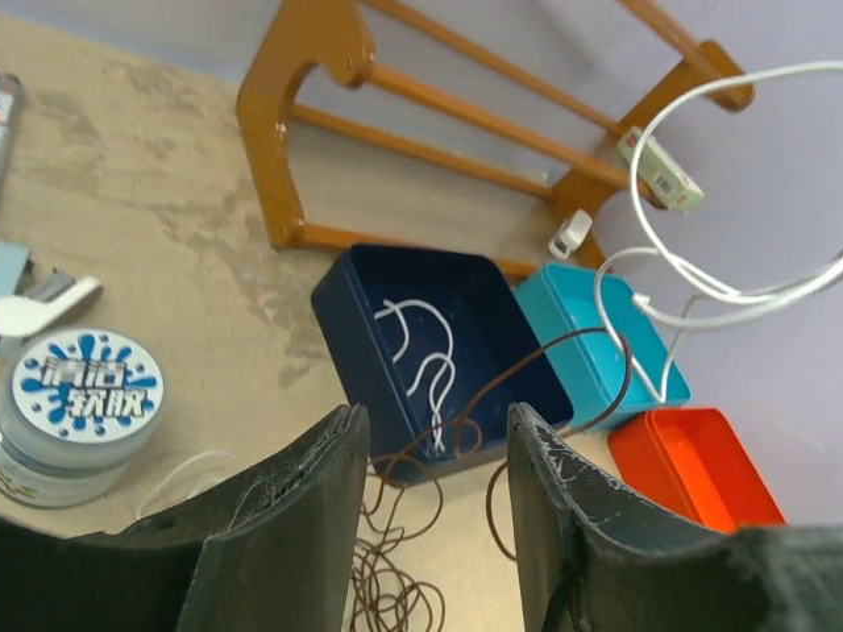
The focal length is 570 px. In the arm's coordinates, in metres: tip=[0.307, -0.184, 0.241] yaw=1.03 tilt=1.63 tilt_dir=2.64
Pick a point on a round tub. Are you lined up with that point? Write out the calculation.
Round tub: at (83, 402)
Going straight down, the gripper lands: below the picture
Error right in the picture ~ -0.085 m
Error up in the picture ~ 0.066 m
Picture right, in the arm's axes = (cos(yaw), sin(yaw)) = (cos(1.03), sin(1.03)) = (0.515, 0.857)
Picture up, in the arm's axes = (-sin(yaw), cos(yaw)) = (-0.857, 0.515)
Move = error right * picture right + error up * picture up = -0.085 * (0.515, 0.857) + 0.066 * (-0.857, 0.515) = (-0.100, -0.039) m
Goal = tip + move = (0.307, -0.184) + (-0.100, -0.039) = (0.207, -0.223) m
Distance to move = sqrt((-0.100)**2 + (-0.039)**2) = 0.107 m
Lined up (within 0.02 m)? 0.107 >= 0.02, so no
